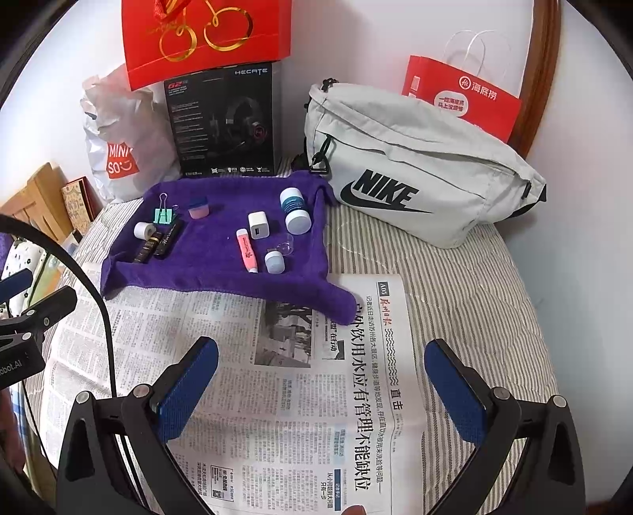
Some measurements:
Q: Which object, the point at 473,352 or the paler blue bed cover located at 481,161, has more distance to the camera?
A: not visible
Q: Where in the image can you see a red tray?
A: red tray not found
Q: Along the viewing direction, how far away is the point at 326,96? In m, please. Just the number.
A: 0.290
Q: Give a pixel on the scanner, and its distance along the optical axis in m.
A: not in the image
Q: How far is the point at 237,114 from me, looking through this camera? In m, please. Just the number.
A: 0.346
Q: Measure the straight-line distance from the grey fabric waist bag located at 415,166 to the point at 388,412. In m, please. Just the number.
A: 0.310
